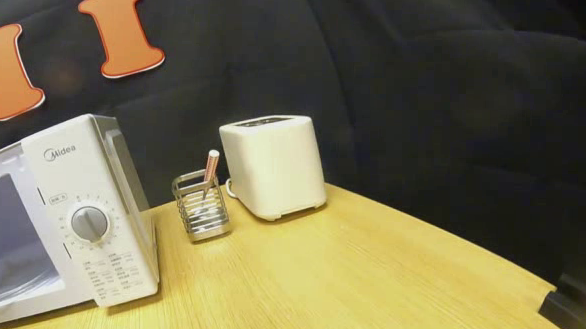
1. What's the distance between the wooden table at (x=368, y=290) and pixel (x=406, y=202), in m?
0.571 meters
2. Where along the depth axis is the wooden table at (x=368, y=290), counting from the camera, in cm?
28.9 centimeters
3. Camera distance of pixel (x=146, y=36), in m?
0.673 meters
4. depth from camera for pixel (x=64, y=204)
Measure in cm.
24.8 centimeters
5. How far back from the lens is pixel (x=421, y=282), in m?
0.288 meters
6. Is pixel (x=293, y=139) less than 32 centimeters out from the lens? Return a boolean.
False
